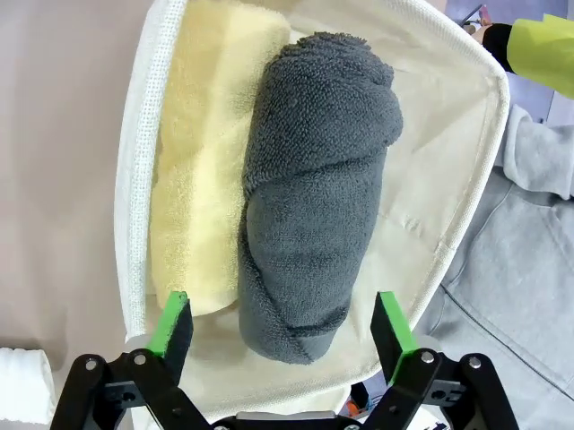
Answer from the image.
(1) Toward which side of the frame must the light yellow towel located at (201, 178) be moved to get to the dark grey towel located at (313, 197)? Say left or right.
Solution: right
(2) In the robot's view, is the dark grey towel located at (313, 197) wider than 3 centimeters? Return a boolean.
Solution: true
